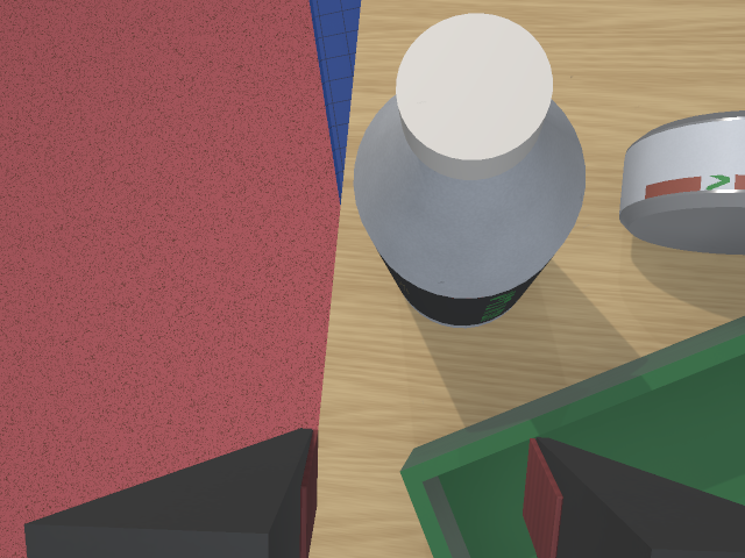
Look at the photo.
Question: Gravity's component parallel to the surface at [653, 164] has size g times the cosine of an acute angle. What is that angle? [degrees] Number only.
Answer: 29

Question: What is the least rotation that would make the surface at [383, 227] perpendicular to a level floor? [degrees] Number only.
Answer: 26

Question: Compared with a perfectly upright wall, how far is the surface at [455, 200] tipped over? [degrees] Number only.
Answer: 26

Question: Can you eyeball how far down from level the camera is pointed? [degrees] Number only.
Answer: 79

